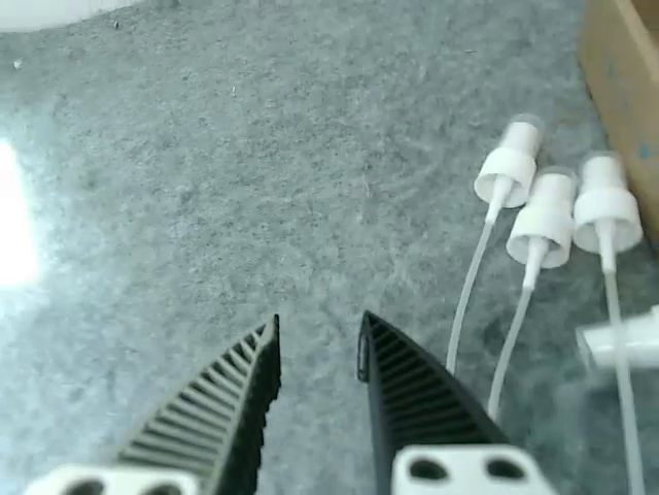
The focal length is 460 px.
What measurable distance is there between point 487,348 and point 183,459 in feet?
0.457

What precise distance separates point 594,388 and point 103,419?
0.211 metres

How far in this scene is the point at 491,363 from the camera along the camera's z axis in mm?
184

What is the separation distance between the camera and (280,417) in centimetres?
19.7

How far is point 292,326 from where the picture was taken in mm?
214

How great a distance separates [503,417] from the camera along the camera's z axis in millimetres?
173

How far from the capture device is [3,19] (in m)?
0.477

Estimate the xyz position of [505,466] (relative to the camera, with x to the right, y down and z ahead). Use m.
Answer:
(0.029, 0.035, 0.076)

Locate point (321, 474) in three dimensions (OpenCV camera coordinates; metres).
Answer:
(-0.002, 0.087, 0.182)

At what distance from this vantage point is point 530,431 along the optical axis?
0.555 feet

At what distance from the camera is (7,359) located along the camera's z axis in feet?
0.828

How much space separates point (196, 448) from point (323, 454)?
11.6cm

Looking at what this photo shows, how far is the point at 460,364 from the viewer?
0.612ft

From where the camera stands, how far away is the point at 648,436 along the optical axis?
158 mm

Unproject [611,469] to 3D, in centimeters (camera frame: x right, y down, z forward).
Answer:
(9.6, 7.4, 15.8)
